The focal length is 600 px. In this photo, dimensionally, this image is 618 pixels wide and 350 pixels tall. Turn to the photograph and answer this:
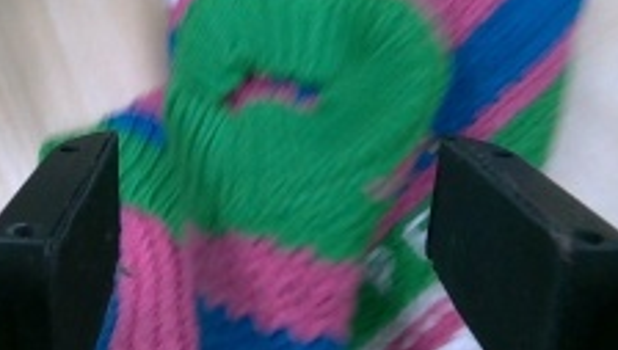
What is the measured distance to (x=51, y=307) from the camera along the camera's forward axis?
6.4 cm

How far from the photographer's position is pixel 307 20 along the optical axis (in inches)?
5.21

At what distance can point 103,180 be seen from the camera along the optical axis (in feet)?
0.28

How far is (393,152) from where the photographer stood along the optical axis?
10.5cm

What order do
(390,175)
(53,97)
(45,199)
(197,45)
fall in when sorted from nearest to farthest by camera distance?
(45,199), (390,175), (197,45), (53,97)

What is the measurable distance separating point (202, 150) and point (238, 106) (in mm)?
12

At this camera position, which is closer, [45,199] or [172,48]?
[45,199]

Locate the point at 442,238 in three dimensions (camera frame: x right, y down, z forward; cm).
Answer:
(2.1, 1.0, 10.0)

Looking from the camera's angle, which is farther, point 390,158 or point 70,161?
point 390,158

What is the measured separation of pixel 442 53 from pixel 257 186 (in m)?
0.05

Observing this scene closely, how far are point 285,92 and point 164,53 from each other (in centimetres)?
6.1

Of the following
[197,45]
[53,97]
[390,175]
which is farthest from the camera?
[53,97]

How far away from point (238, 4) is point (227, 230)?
54mm

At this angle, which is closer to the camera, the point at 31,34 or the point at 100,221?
the point at 100,221

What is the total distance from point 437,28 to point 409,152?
34 mm

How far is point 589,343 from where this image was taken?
0.07m

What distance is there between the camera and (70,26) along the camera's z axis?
172 millimetres

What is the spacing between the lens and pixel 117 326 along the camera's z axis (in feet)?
0.48

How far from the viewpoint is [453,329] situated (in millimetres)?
131

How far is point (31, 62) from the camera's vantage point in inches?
6.68

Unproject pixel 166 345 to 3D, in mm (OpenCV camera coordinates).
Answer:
(-34, 41, 144)

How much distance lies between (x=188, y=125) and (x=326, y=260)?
0.132ft

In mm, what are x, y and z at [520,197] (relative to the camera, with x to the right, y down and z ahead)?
(26, 3, 82)
